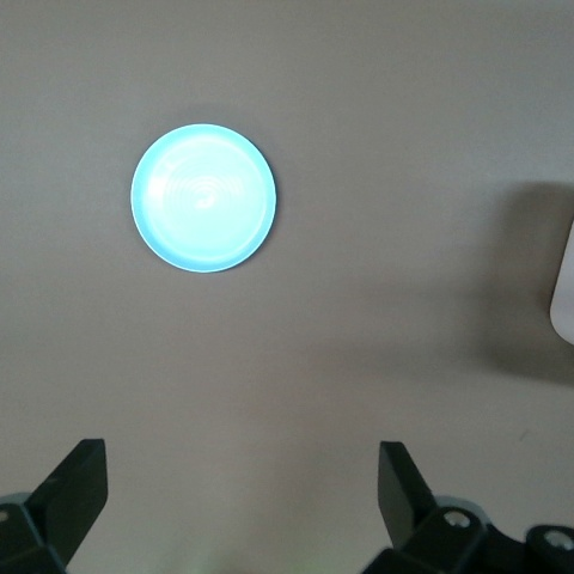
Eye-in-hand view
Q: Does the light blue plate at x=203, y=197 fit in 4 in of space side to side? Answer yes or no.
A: no
